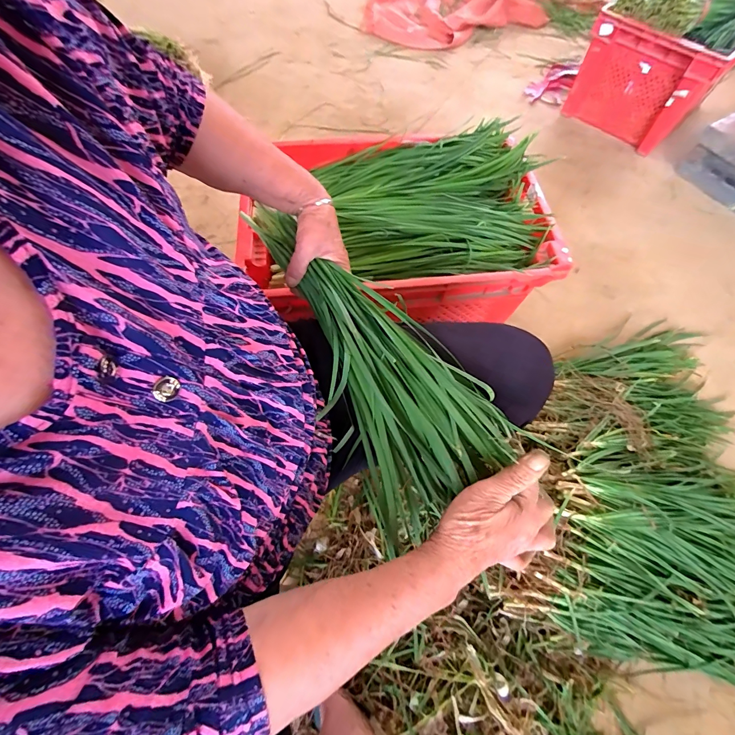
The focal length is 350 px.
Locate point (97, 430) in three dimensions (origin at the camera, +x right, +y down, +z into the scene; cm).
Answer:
(-13.8, 3.2, 18.0)

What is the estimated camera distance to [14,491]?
0.502 feet

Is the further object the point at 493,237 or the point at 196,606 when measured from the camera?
the point at 493,237

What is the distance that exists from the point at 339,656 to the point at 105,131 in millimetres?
368

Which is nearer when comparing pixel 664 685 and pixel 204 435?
pixel 204 435

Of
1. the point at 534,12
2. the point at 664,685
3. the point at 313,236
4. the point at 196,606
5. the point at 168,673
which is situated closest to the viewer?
the point at 168,673

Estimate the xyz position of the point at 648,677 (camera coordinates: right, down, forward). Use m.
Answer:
(0.526, 0.582, 0.659)

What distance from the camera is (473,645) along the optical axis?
60.2cm

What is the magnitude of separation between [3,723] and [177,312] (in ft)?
0.66

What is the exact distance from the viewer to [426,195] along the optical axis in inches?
28.80

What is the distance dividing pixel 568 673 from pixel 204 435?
0.83 metres

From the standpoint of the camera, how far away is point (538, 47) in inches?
67.71

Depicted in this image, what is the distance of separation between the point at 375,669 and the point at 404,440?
1.657ft

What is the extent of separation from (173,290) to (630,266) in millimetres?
1312

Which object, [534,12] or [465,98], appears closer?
[465,98]

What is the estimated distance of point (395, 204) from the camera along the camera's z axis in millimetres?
709

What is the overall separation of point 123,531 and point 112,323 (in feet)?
0.36

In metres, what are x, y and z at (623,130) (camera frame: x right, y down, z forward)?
(0.997, -0.924, 1.368)

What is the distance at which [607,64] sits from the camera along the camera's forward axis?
1.28 meters

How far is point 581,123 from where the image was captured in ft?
4.77

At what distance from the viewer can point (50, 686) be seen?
163 mm

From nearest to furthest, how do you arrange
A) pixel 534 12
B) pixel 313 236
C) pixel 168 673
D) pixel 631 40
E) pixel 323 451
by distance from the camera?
1. pixel 168 673
2. pixel 323 451
3. pixel 313 236
4. pixel 631 40
5. pixel 534 12

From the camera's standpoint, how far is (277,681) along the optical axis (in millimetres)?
234
